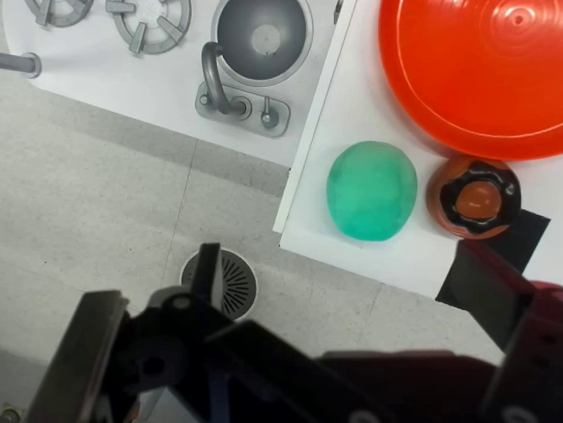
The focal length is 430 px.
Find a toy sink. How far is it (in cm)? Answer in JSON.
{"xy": [263, 42], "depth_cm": 71.4}
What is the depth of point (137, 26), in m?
0.695
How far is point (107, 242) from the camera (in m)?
1.288
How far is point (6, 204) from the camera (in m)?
1.317
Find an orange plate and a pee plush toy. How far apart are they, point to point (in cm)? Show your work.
Orange plate: at (521, 77), depth ~ 29.3 cm
Pee plush toy: at (371, 191), depth ~ 27.8 cm
Gap in the image plane ~ 13.2 cm
Depth gap = 29.3 - 27.8 = 1.5 cm
Total distance = sqrt(gap in the image plane**2 + depth gap**2) = sqrt(13.2**2 + 1.5**2) = 13.3 cm
